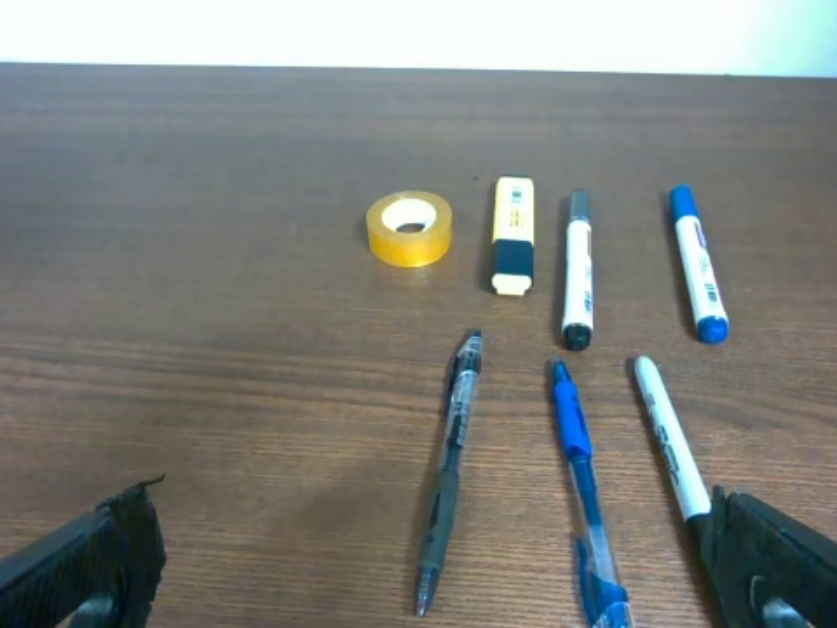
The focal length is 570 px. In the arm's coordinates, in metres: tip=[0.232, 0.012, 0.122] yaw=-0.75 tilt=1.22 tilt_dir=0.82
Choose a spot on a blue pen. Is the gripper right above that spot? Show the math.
Blue pen: at (605, 595)
Going straight down, the gripper lands: below the picture
Gap right in the picture ≈ 0.060 m
Gap up in the picture ≈ 0.031 m
Picture right, in the arm's axes = (cos(yaw), sin(yaw)) = (cos(-0.75), sin(-0.75)) = (0.732, -0.682)
Picture up, in the arm's axes = (-sin(yaw), cos(yaw)) = (0.682, 0.732)
Move = gap right × picture right + gap up × picture up = 0.060 × (0.732, -0.682) + 0.031 × (0.682, 0.732) = (0.065, -0.018) m
Goal = tip + move = (0.232, 0.012) + (0.065, -0.018) = (0.297, -0.006) m
Distance to move = √(0.065² + (-0.018)²) = 0.067 m
Lined up (within 0.02 m)? 0.067 ≥ 0.02, so no
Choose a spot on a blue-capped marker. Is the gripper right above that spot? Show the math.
Blue-capped marker: at (710, 314)
Going straight down, the gripper lands: below the picture
Gap right in the picture ≈ 0.142 m
Gap up in the picture ≈ 0.170 m
Picture right, in the arm's axes = (cos(yaw), sin(yaw)) = (cos(-0.75), sin(-0.75)) = (0.732, -0.682)
Picture up, in the arm's axes = (-sin(yaw), cos(yaw)) = (0.682, 0.732)
Move = gap right × picture right + gap up × picture up = 0.142 × (0.732, -0.682) + 0.170 × (0.682, 0.732) = (0.220, 0.028) m
Goal = tip + move = (0.232, 0.012) + (0.220, 0.028) = (0.452, 0.040) m
Distance to move = √(0.220² + 0.028²) = 0.222 m
Lined up (within 0.02 m)? 0.222 ≥ 0.02, so no
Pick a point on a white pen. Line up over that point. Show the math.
White pen: at (694, 503)
Going straight down, the gripper lands: below the picture
Gap right in the picture ≈ 0.103 m
Gap up in the picture ≈ 0.066 m
Picture right, in the arm's axes = (cos(yaw), sin(yaw)) = (cos(-0.75), sin(-0.75)) = (0.732, -0.682)
Picture up, in the arm's axes = (-sin(yaw), cos(yaw)) = (0.682, 0.732)
Move = gap right × picture right + gap up × picture up = 0.103 × (0.732, -0.682) + 0.066 × (0.682, 0.732) = (0.120, -0.022) m
Goal = tip + move = (0.232, 0.012) + (0.120, -0.022) = (0.352, -0.010) m
Distance to move = √(0.120² + (-0.022)²) = 0.122 m
Lined up to begin with (within 0.02 m)? 0.122 ≥ 0.02, so no
